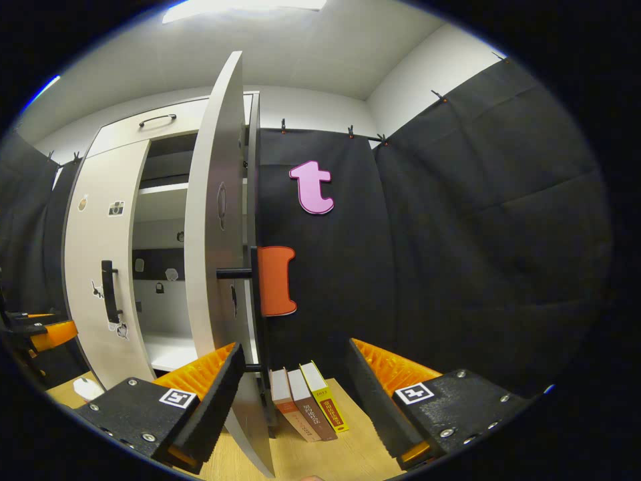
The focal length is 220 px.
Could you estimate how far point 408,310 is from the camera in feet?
2.114

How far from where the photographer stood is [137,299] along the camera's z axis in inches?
15.51

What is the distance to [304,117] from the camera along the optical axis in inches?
40.79

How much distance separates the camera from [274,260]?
0.627 meters

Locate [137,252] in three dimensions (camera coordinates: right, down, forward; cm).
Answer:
(-47.9, 3.2, 41.3)

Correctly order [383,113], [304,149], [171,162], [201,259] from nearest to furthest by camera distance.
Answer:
[201,259] < [171,162] < [304,149] < [383,113]

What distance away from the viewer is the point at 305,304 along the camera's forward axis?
623mm

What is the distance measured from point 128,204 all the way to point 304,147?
62.2 cm

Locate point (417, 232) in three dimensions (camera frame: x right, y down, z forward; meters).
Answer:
(0.312, -0.029, 0.634)

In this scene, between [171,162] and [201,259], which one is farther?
[171,162]

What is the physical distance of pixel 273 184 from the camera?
65.3 centimetres

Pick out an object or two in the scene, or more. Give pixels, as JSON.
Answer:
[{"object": "lit panel", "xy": [237, 1]}]

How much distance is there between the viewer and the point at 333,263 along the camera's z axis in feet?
2.176

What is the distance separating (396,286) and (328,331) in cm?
28.9

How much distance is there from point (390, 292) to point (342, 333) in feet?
0.744

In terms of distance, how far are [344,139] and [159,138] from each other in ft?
2.219

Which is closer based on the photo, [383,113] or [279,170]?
[279,170]

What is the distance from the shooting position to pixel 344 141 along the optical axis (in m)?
0.762
